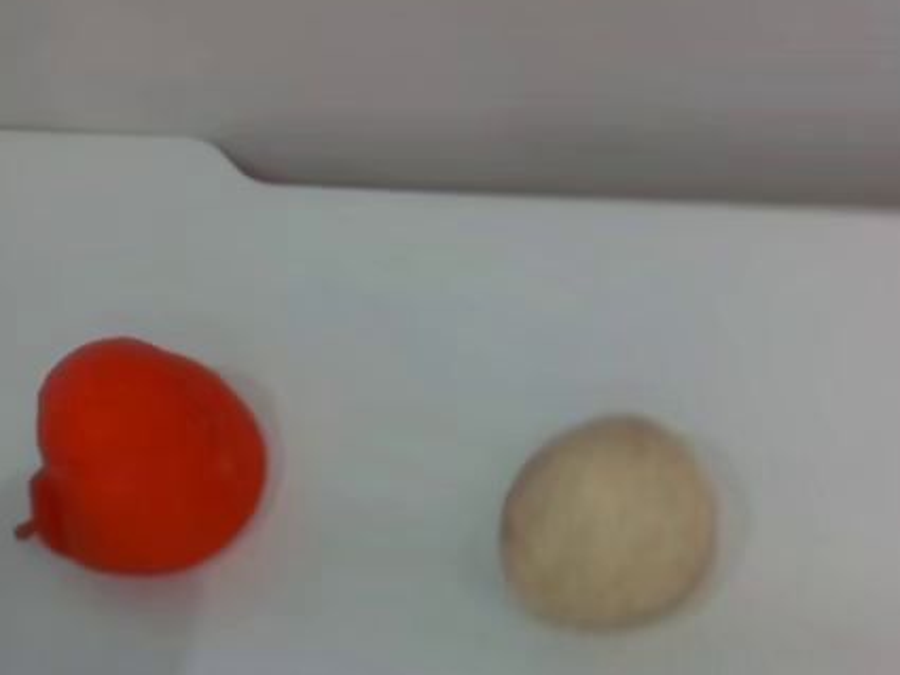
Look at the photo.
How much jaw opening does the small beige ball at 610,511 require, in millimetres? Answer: approximately 58 mm
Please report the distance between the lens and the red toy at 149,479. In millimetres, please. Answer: approximately 395 mm
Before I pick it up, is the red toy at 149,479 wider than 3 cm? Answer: yes
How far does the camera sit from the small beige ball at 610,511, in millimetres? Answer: approximately 328 mm
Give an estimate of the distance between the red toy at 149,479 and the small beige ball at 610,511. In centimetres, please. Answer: approximately 14.4 cm
